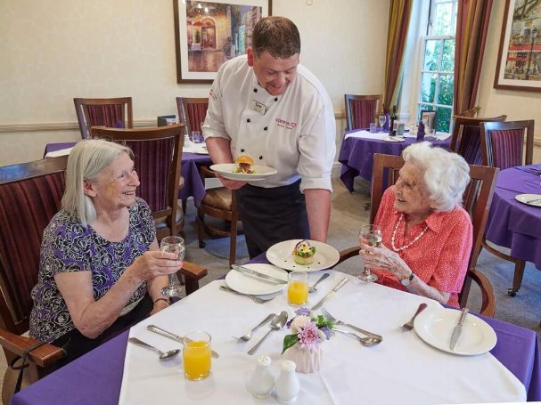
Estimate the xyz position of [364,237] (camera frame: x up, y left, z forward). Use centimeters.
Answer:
(-11, -30, 140)

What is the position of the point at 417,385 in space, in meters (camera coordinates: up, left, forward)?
(-0.40, -0.32, 0.94)

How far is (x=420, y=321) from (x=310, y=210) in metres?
0.71

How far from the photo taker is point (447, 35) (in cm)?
506

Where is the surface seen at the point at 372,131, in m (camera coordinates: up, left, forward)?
(0.75, -1.08, 4.62)

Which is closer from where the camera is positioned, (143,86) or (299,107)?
(299,107)

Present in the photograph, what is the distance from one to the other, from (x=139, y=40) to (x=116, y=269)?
136 inches

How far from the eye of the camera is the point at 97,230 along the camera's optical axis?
1.45 m

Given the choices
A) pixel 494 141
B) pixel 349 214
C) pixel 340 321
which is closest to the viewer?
pixel 340 321

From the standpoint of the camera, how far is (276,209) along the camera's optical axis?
2.04 meters

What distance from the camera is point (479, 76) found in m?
4.46

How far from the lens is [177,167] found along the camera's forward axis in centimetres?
257

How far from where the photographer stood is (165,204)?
2650 millimetres

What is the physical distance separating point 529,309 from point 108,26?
13.7 ft

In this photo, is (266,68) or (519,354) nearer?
(519,354)

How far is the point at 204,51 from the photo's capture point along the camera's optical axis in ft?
15.1

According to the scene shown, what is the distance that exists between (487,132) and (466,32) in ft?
6.58

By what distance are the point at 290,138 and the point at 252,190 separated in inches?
13.7

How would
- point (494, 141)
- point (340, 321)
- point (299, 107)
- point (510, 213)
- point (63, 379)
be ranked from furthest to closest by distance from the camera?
point (494, 141) → point (510, 213) → point (299, 107) → point (340, 321) → point (63, 379)

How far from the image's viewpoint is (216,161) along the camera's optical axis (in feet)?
6.84

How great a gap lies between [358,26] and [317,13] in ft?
2.04

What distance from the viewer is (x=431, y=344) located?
107 cm

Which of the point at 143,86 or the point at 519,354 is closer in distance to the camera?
the point at 519,354
